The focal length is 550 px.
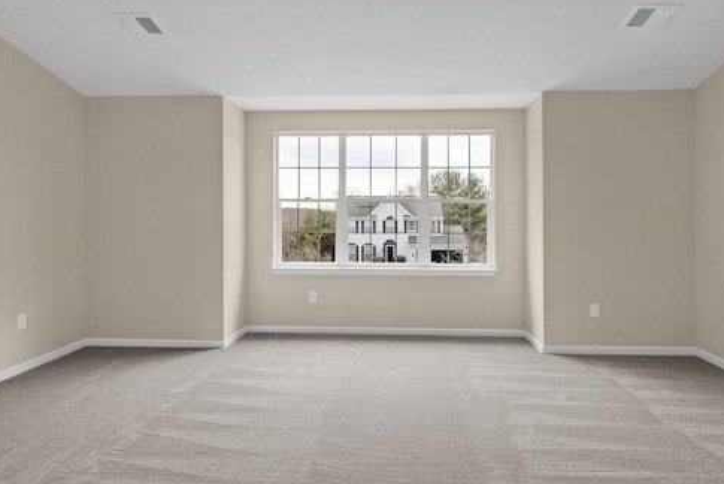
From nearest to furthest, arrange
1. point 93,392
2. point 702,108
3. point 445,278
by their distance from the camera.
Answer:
point 93,392
point 702,108
point 445,278

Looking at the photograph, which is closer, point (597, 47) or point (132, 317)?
point (597, 47)

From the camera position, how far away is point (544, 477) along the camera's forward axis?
8.16ft

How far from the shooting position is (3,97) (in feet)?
13.9

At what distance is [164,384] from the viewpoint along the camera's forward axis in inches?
160

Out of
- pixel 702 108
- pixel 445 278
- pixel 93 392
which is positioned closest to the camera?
pixel 93 392

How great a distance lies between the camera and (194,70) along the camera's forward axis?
15.6ft

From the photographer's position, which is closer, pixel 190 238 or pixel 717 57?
pixel 717 57

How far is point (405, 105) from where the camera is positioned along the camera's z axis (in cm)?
560

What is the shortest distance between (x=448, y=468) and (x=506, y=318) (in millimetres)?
3402

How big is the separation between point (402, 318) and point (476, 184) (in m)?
1.67

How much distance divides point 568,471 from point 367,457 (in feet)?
3.13

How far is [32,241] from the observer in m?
4.60

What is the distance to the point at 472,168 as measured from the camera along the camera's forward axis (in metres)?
5.95

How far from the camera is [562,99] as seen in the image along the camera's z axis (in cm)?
505

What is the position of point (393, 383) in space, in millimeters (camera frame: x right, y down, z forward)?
(235, 1047, 4071)

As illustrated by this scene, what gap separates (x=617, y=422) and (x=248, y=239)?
407 cm

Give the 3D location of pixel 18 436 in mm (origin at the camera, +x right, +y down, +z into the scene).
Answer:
(-1878, 1067, 3051)

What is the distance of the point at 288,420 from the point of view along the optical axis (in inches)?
129

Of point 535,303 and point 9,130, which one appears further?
point 535,303

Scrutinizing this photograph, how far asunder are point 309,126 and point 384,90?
1.19 m

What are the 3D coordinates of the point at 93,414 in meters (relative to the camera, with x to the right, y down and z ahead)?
(-1.66, 1.06, 3.42)

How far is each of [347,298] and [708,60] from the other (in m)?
3.95
